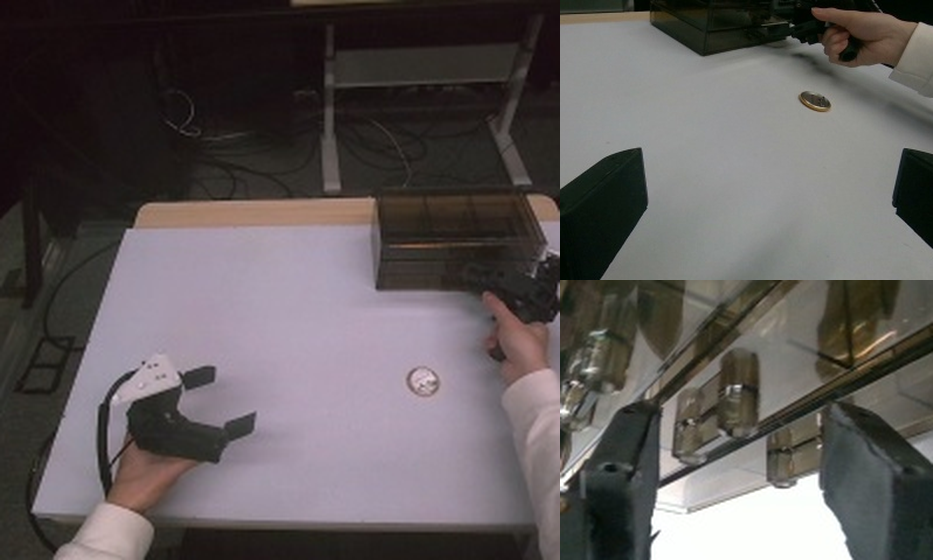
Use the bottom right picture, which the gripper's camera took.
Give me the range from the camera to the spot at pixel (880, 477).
0.073 m

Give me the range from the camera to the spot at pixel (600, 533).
0.068 m

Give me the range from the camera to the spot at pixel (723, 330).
0.075 m

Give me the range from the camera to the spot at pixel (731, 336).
0.077 m

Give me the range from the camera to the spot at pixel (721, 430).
0.087 m

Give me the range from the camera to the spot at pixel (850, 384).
0.088 m

